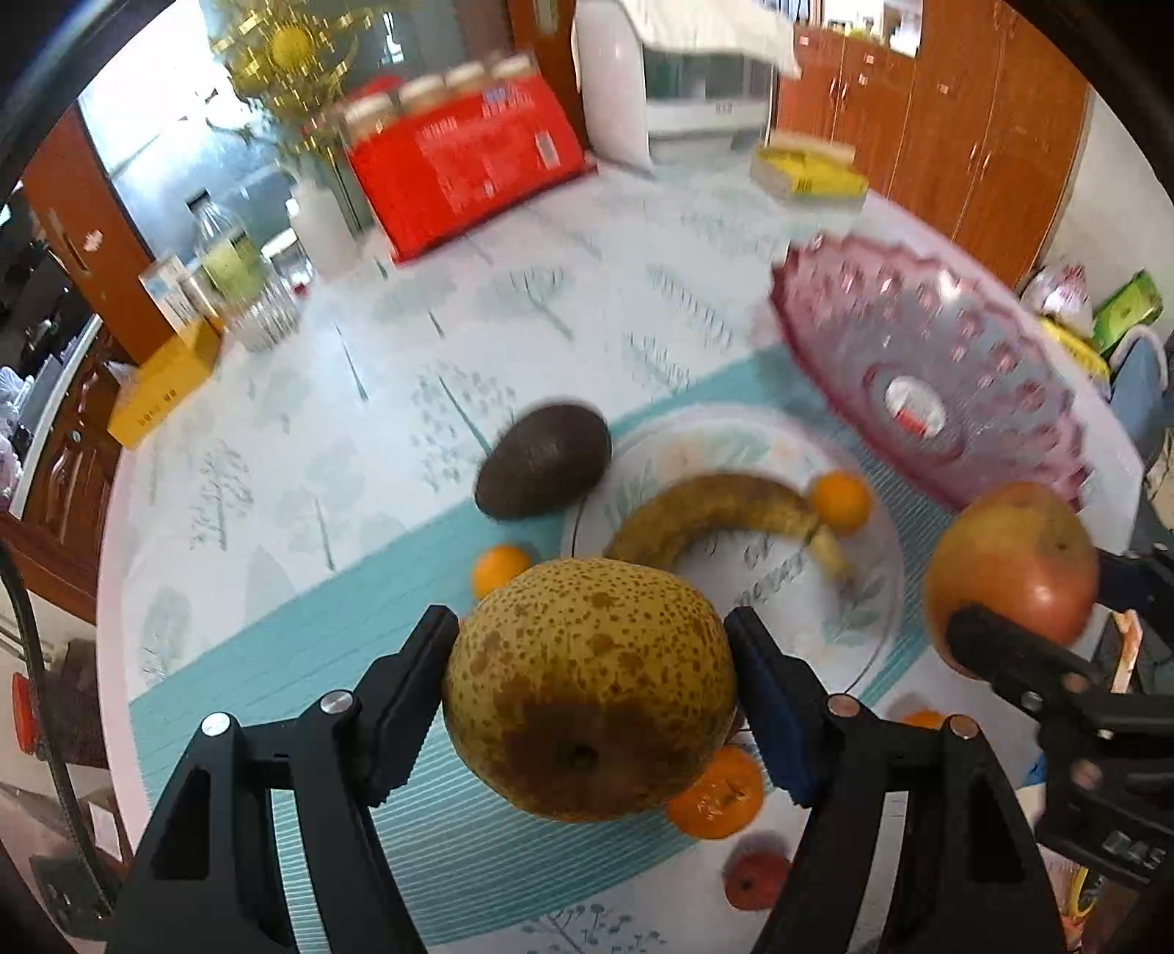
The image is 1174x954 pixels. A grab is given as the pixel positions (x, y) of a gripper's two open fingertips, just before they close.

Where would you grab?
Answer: [[468, 499], [619, 445]]

